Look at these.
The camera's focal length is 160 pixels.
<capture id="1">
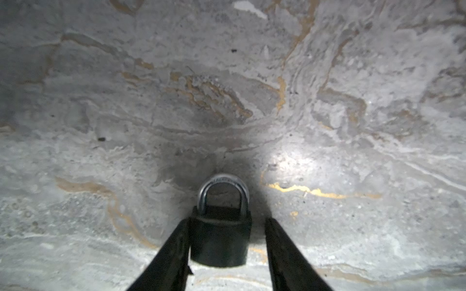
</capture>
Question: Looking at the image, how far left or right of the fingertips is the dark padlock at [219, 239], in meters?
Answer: Left 0.004 meters.

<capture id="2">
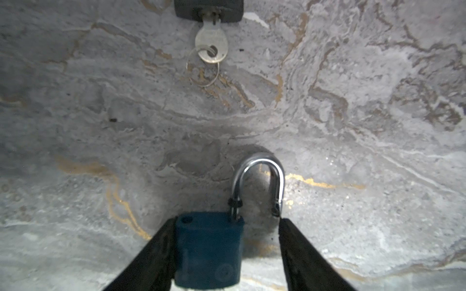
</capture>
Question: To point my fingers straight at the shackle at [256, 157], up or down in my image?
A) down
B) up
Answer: B

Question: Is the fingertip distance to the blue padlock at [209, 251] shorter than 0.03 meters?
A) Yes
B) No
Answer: A

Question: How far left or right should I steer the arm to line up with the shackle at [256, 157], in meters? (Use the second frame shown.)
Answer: Right 0.016 meters.

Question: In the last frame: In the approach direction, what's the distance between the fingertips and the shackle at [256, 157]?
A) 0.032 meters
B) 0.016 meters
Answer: B

